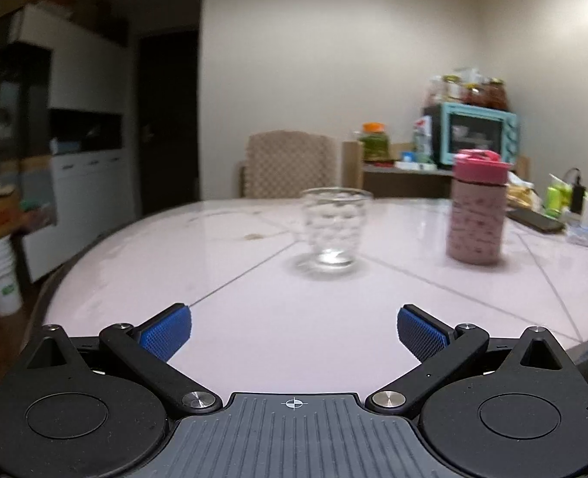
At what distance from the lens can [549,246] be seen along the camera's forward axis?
47.7 cm

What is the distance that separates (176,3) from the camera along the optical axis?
92.53 inches

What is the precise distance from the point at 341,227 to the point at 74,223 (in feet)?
8.15

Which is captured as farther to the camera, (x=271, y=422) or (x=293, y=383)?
(x=293, y=383)

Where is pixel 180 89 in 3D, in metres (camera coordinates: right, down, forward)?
(-1.135, -1.482, 2.851)

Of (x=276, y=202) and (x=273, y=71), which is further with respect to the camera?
(x=273, y=71)

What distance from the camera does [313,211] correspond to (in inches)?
15.68

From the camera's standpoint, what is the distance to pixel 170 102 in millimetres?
2894

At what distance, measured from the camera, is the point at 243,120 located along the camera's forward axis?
1.58 m

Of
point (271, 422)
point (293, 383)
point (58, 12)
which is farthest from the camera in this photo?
point (58, 12)

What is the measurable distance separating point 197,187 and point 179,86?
1.05 m

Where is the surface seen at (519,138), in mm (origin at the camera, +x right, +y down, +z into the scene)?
(1150, -499, 1303)

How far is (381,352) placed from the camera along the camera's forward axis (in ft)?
0.81

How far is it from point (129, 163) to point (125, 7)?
1.62 m

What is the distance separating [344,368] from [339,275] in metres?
0.17

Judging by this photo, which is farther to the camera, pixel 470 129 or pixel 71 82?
pixel 71 82

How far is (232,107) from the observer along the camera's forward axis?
1.56m

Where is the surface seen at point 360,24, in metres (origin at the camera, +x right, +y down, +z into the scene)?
(0.361, -1.141, 1.435)

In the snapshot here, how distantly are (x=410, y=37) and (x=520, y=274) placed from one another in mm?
1609

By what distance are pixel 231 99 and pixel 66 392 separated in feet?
5.58

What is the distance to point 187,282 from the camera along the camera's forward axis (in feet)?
1.22

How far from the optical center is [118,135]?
9.227 feet

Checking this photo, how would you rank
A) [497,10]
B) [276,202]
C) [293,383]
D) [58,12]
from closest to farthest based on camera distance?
[293,383] < [276,202] < [497,10] < [58,12]
